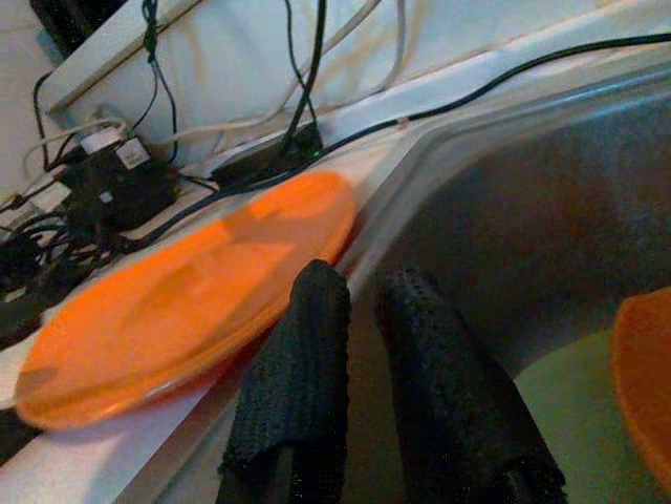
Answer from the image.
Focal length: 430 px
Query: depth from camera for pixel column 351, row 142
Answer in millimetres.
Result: 443 mm
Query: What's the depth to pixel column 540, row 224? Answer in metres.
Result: 0.282 m
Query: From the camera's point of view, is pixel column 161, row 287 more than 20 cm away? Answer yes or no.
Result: Yes
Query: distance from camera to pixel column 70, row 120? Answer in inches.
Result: 28.0 in
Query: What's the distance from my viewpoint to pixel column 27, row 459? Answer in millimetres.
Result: 188 mm
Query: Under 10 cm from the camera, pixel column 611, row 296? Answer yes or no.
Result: No
